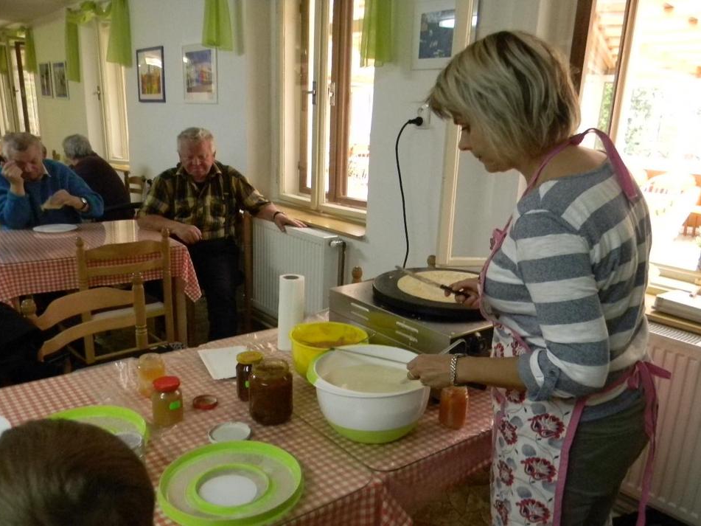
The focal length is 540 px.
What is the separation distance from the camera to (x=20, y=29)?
262 inches

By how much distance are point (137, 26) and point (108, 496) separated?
4.45 meters

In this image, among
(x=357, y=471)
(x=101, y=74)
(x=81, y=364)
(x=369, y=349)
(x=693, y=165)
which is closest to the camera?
(x=357, y=471)

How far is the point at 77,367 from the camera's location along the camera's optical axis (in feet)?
7.64

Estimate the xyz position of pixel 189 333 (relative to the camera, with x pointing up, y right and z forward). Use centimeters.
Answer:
(-37, -83, 279)

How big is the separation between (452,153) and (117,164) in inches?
175

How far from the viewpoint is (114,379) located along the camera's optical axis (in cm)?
120

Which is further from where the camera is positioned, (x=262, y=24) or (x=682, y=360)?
(x=262, y=24)

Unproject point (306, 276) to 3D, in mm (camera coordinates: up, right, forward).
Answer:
(-72, -238, 2905)

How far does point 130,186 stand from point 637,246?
4.56m

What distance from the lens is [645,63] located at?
6.13 feet

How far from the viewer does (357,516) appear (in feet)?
2.84

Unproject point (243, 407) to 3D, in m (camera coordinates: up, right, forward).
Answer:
(-0.29, -0.22, 1.10)

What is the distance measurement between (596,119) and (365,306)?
4.16ft

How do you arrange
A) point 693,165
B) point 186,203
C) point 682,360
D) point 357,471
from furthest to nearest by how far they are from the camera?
point 186,203 → point 693,165 → point 682,360 → point 357,471

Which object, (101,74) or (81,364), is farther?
(101,74)

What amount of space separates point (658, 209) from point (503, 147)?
1434 millimetres

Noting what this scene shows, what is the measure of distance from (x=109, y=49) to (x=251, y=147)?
75.2 inches

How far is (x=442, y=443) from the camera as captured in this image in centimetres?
100

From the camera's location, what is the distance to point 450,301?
122 centimetres

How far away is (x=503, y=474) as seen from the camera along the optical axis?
3.11 feet

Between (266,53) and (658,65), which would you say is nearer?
(658,65)

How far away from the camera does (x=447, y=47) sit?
2.14 metres
